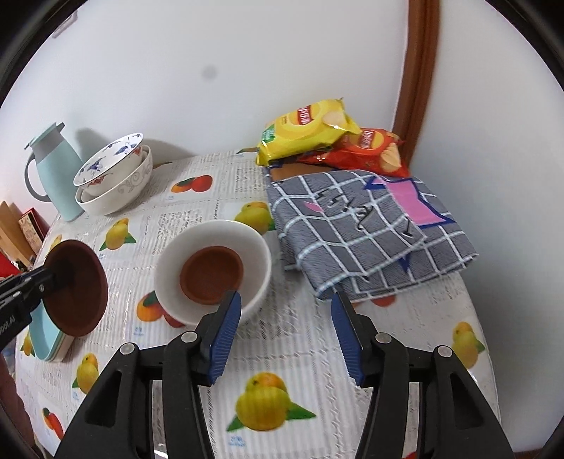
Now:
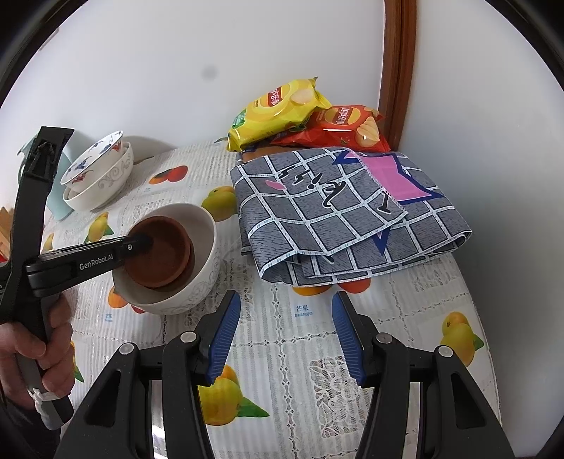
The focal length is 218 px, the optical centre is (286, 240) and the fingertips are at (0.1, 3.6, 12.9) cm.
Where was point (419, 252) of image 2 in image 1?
[435, 271]
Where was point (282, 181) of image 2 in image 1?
[318, 203]
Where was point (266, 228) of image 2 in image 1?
[317, 251]
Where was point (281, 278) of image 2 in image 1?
[328, 295]
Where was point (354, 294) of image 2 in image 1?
[383, 308]
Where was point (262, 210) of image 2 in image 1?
[309, 233]
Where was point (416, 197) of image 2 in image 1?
[433, 222]
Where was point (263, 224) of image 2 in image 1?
[314, 247]
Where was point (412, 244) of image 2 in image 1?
[430, 264]
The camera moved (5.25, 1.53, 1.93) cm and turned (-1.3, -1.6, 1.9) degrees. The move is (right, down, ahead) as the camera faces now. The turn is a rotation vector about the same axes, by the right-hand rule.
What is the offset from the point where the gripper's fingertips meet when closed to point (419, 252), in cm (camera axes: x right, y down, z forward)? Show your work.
Same point in image 1: (435, 271)
Lens distortion: too large to triangulate
Depth ≈ 19.8 cm
Right of the camera ≈ 14.0 cm
Down from the camera ≈ 1.2 cm
From the fingertips = (right, down, depth) − fingertips = (14.0, 1.2, 19.8) − (0.1, 3.6, 12.9) = (13.9, -2.4, 6.9) cm
Between the fingers? no
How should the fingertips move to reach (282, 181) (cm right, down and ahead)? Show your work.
Same point in image 1: (318, 203)
Lens distortion: small
With the camera's turn undone = (318, 203) rotated by (1.3, 1.6, -1.9) degrees = (323, 197)
Parallax in x = 323 − 282 = 41 px
Pixels from centre = 323 − 286 = 37 px
Depth = (focal length × move right − pixels from centre × move ahead) ÷ parallax = (218 × 5.25 − 37 × 1.93) ÷ 41 = (1144.5 − 71.41) ÷ 41 = 1073.09 ÷ 41 = 26.2 cm
Right of the camera ≈ -0.5 cm
Down from the camera ≈ -7.3 cm
From the fingertips = (right, down, depth) − fingertips = (-0.5, -7.3, 26.2) − (0.1, 3.6, 12.9) = (-0.6, -10.9, 13.3) cm
Between the fingers? no
